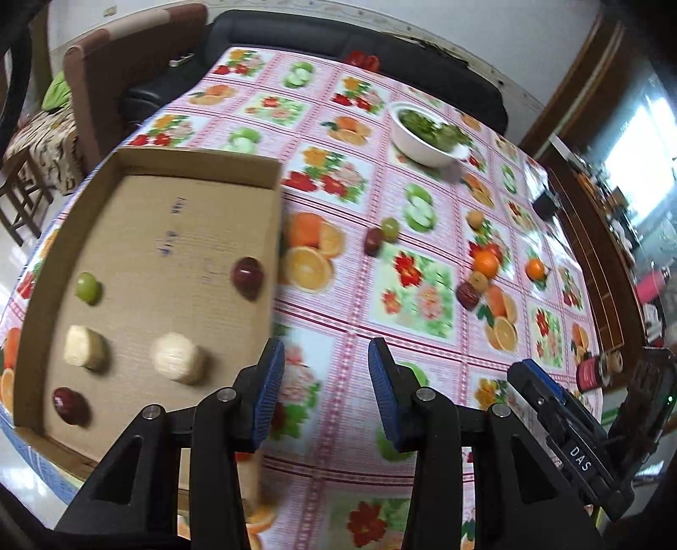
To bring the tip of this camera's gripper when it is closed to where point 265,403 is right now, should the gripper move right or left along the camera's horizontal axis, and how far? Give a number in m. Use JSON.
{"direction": "left", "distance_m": 0.021}

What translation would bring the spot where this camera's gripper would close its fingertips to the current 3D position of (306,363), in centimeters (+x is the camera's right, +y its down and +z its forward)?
(-1.4, 3.1, 6.2)

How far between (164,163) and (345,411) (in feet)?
0.980

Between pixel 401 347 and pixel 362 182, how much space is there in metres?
0.203

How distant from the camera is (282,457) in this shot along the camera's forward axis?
15.2 cm

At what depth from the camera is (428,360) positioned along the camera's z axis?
0.218 meters

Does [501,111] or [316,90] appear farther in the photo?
[501,111]

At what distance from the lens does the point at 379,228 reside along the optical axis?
26.0 cm

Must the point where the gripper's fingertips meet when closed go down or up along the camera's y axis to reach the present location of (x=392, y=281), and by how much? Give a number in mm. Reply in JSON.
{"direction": "up", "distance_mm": 30}

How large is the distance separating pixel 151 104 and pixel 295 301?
4.071 ft

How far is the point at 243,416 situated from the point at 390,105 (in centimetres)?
43.0

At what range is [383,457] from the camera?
0.546 feet

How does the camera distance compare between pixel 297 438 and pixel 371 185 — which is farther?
pixel 371 185

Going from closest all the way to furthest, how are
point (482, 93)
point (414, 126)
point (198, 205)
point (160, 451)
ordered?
point (160, 451)
point (198, 205)
point (414, 126)
point (482, 93)

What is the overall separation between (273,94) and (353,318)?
1.312 feet

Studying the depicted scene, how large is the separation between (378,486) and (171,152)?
1.189ft

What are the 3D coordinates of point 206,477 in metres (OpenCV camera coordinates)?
(-0.029, 0.048, 0.044)

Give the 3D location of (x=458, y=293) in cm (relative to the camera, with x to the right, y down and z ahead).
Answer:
(14.4, 1.7, 25.6)

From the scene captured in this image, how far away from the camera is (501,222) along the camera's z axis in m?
0.355

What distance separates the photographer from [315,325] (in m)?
0.210

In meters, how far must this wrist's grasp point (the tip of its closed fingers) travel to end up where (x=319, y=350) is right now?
0.074

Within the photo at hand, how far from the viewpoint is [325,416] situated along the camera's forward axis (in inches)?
6.91

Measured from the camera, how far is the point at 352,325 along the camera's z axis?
219 mm

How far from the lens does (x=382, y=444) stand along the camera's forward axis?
6.77 inches

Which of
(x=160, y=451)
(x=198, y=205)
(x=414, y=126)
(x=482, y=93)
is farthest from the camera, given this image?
(x=482, y=93)

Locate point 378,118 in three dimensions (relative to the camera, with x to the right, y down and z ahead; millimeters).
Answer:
(96, -286, 401)

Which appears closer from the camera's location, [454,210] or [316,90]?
[454,210]
